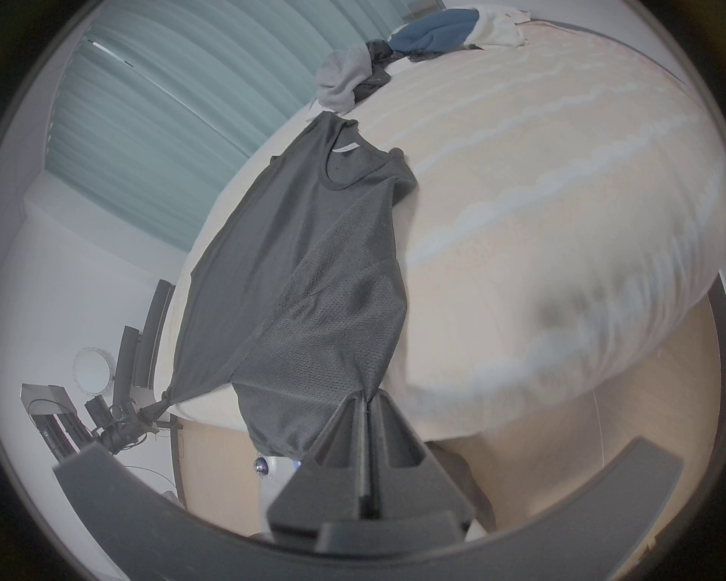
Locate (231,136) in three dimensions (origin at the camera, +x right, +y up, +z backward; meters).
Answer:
(-1.011, 1.192, -1.089)

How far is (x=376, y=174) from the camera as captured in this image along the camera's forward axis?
148 millimetres

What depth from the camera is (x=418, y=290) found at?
0.342ft

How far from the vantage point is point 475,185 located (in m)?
0.106

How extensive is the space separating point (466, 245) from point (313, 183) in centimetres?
20.3

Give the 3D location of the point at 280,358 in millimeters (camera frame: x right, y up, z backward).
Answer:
(-60, -50, -133)

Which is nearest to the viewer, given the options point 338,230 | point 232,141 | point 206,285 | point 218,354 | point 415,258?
point 415,258

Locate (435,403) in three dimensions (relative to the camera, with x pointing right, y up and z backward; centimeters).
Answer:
(3.6, -5.5, -8.4)

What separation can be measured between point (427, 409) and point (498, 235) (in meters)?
0.096

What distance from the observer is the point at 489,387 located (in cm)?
7.4

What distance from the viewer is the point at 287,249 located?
189 millimetres

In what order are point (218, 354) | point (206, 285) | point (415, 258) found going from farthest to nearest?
1. point (206, 285)
2. point (218, 354)
3. point (415, 258)

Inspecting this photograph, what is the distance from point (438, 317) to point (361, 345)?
0.044 meters

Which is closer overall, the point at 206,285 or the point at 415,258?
the point at 415,258

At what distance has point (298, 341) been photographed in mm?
128

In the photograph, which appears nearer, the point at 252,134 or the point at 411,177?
the point at 411,177

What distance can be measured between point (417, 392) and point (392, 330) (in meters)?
0.034

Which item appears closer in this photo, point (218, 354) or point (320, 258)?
point (320, 258)

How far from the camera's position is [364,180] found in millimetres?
158

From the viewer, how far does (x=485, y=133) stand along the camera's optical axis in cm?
11.6

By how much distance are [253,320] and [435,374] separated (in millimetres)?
174

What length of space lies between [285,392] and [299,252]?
0.118m

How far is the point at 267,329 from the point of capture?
15.6cm
